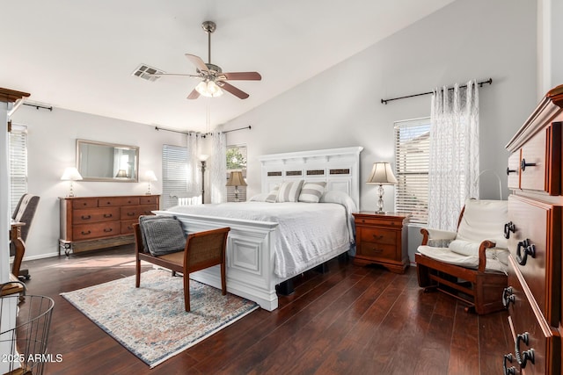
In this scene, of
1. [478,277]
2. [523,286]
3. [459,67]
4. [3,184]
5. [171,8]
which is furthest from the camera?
[459,67]

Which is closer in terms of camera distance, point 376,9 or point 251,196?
point 376,9

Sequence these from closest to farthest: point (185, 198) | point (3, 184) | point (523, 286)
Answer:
point (523, 286), point (3, 184), point (185, 198)

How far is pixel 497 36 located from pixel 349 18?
1.76 metres

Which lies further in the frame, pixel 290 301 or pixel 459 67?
pixel 459 67

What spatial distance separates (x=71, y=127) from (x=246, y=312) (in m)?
4.54

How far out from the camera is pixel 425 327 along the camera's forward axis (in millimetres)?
2148

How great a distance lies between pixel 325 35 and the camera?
3.71 meters

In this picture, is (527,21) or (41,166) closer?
(527,21)

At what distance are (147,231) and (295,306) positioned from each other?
1.73 metres

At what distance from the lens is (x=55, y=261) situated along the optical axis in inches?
161

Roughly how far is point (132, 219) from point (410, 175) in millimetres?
4891

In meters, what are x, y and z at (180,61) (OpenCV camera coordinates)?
(-1.42, -1.78, 3.75)

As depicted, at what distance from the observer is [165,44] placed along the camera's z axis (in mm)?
3391

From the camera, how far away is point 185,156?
6.42 metres

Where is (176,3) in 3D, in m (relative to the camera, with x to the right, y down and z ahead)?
(-1.10, -1.93, 2.80)

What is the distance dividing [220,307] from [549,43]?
3157 mm

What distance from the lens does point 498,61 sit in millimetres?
3178

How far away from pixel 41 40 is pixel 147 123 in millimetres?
2588

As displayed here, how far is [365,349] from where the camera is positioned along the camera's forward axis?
186 cm

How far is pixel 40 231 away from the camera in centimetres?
432

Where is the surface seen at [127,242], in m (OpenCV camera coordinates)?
(-3.02, 1.09, 5.23)

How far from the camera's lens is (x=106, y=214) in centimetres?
470
